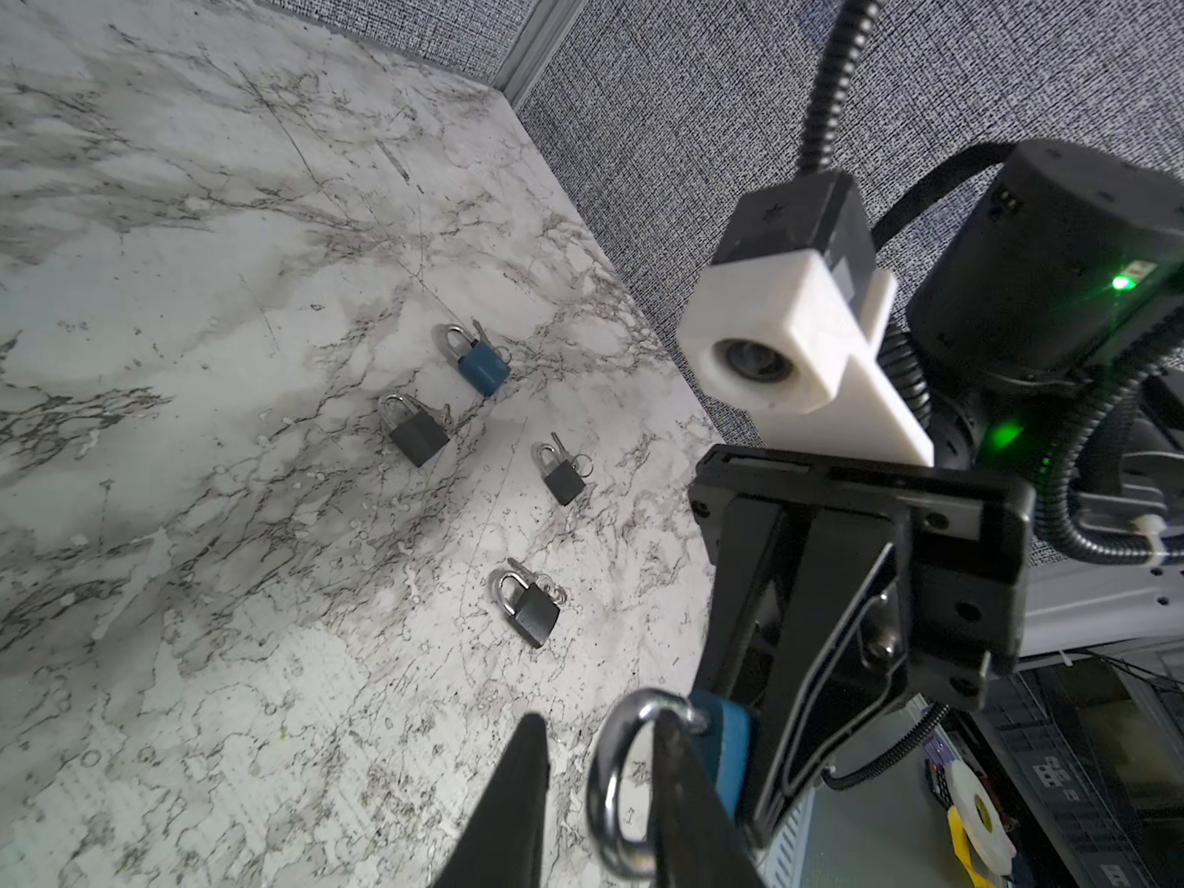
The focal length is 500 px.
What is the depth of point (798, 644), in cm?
13.1
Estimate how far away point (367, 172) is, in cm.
43.4
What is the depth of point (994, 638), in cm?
14.6
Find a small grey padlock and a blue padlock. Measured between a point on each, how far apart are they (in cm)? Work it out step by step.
Small grey padlock: pixel (415, 433), depth ≈ 33.7 cm
Blue padlock: pixel (484, 368), depth ≈ 40.7 cm
Difference in the image plane ≈ 6.1 cm
Depth difference = 40.7 - 33.7 = 7.0 cm
Straight-line distance = √(difference in the image plane² + depth difference²) = √(6.1² + 7.0²) = 9.3 cm
